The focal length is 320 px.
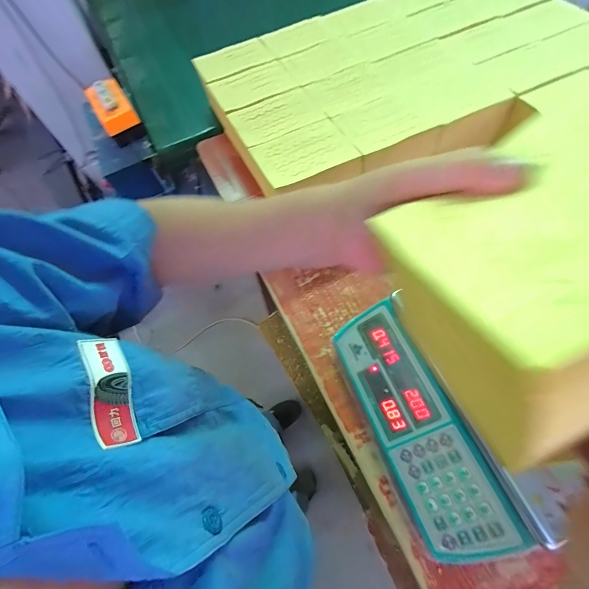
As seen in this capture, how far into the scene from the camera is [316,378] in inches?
19.41

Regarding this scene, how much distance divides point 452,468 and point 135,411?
342 millimetres

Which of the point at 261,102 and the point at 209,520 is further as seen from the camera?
the point at 261,102

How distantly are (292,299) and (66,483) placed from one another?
1.356ft

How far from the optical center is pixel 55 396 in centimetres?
18.6

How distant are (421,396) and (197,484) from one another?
28.7 cm

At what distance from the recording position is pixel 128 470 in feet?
0.61

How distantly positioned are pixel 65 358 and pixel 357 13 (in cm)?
93.5

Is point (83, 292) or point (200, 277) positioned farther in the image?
point (200, 277)

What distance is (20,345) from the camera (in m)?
0.19

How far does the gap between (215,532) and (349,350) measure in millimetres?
289

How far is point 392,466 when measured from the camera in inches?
15.82

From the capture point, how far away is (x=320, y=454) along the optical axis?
4.003 ft

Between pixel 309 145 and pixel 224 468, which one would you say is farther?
pixel 309 145

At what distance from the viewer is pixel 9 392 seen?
0.554 feet

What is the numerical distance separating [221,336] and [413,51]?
111.7 centimetres

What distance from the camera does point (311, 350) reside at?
512 millimetres

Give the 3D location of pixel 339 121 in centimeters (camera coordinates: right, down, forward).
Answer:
(8.4, -32.0, 59.9)

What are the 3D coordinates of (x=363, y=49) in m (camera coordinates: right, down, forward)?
(0.146, -0.521, 0.690)

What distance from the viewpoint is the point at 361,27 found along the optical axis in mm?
724

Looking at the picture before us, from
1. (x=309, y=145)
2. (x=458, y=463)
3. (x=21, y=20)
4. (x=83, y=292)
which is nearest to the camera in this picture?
(x=83, y=292)

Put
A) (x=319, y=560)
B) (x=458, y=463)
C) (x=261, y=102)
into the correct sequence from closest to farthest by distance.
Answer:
(x=458, y=463), (x=261, y=102), (x=319, y=560)

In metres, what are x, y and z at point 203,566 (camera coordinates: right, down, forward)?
(-0.055, 0.165, 0.196)
